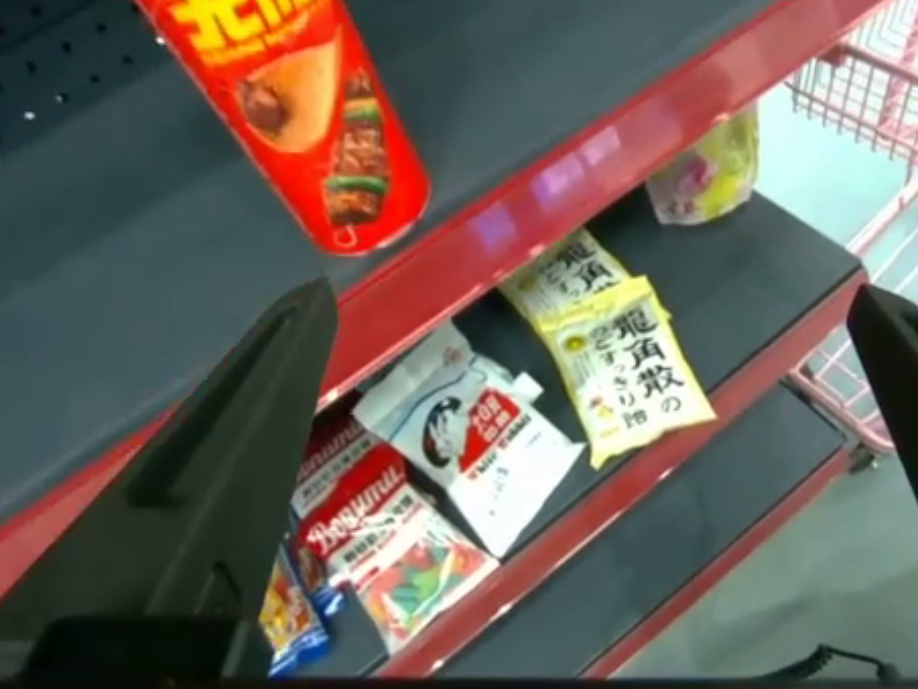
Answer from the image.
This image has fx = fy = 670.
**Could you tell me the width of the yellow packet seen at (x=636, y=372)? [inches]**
4.9 in, roughly.

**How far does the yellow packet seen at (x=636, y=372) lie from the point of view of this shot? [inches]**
Roughly 27.6 in.

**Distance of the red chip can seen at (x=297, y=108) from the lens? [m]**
The depth is 0.256 m.

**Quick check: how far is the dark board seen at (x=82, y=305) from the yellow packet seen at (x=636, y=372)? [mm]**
roughly 488 mm

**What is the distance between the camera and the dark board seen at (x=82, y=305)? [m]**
Depth: 0.356 m.

